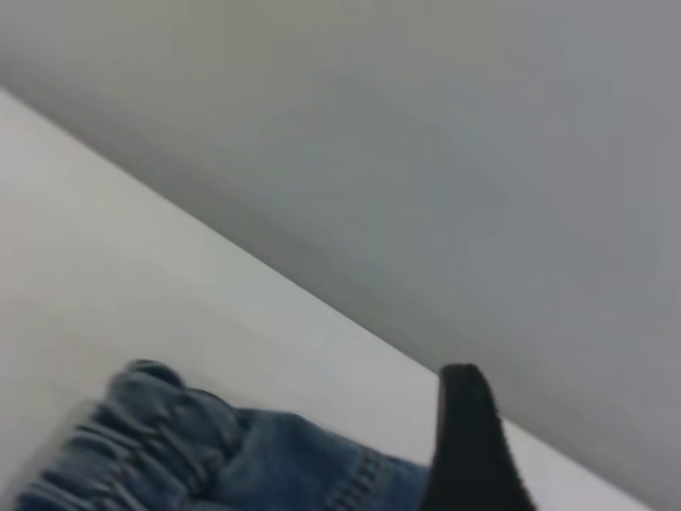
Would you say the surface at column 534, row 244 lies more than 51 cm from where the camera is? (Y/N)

N

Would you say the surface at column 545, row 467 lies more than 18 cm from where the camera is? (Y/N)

Y

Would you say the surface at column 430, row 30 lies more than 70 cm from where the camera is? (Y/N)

N

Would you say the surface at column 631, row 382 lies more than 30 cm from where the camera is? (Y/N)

Y

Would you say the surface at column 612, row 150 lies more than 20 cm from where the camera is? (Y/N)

Y

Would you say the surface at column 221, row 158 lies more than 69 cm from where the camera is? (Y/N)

N

